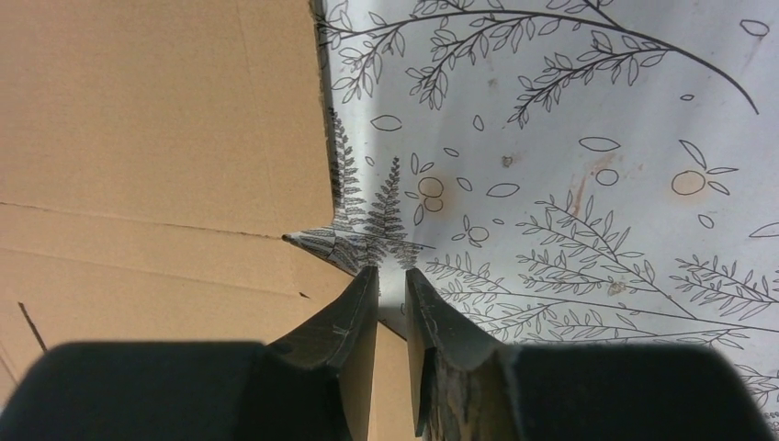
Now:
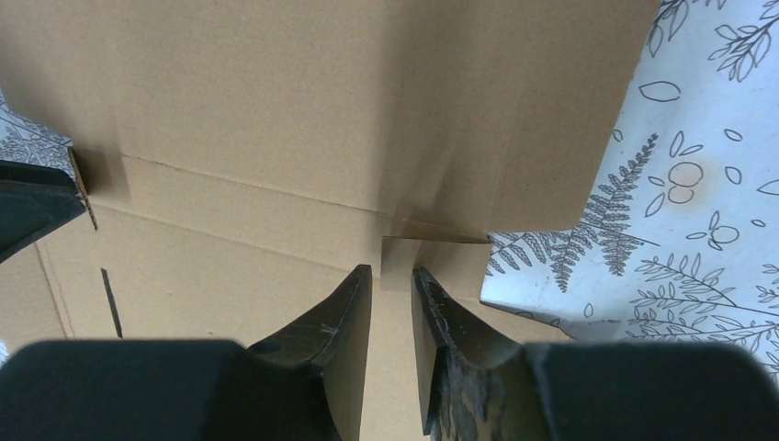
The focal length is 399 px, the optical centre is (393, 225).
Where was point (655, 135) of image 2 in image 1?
[396, 158]
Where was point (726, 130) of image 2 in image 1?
[445, 149]
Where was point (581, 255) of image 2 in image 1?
[380, 263]
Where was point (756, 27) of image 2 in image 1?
[432, 67]
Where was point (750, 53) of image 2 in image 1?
[436, 87]
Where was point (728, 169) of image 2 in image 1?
[459, 180]
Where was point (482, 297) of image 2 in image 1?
hidden
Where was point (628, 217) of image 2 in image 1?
[403, 227]
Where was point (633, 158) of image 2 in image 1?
[388, 178]
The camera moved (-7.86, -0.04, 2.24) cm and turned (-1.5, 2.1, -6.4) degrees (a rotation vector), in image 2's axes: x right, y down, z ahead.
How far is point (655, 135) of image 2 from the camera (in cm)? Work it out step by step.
In image 1: (396, 158)
Lens distortion: small
Corrected for the turn = (396, 158) rotated by (1.5, -2.1, 6.4) degrees = (389, 147)
Parallax in x = 389 - 655 = -266 px
Pixels from centre = 389 - 393 = -4 px
Depth = (focal length · move right - pixels from centre · move ahead) / parallax = (399 · (-7.86) - (-4) · 2.24) / (-266) = (-3136.14 - (-8.96)) / (-266) = -3127.18 / (-266) = 11.8 cm
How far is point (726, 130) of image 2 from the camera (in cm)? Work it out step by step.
In image 1: (445, 149)
Lens distortion: small
Corrected for the turn = (445, 149) rotated by (1.5, -2.1, 6.4) degrees = (439, 144)
Parallax in x = 439 - 726 = -287 px
Pixels from centre = 439 - 393 = 46 px
Depth = (focal length · move right - pixels from centre · move ahead) / parallax = (399 · (-7.86) - 46 · 2.24) / (-287) = (-3136.14 - 103.04) / (-287) = -3239.18 / (-287) = 11.3 cm
